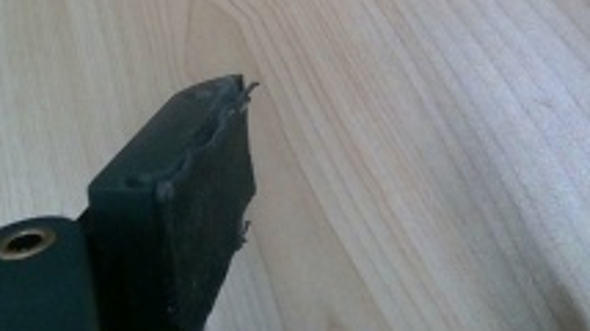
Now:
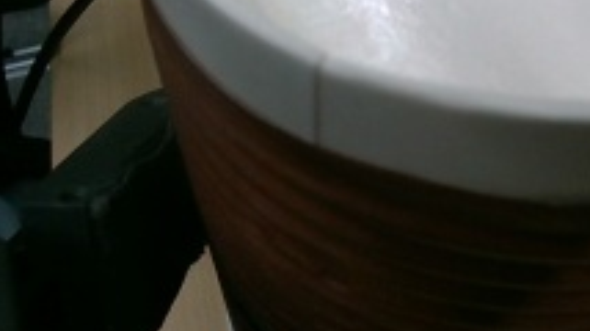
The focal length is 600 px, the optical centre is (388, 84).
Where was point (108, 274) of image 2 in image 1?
on the gripper
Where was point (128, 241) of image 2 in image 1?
on the gripper
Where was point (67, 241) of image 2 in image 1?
on the gripper
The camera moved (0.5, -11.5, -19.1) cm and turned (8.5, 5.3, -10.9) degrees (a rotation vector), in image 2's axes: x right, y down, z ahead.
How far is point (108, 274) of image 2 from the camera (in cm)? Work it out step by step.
In image 1: it moves with the camera, so can't triangulate
Estimated depth ≈ 6.5 cm
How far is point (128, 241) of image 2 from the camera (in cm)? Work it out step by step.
In image 1: it moves with the camera, so can't triangulate
Estimated depth ≈ 6.8 cm
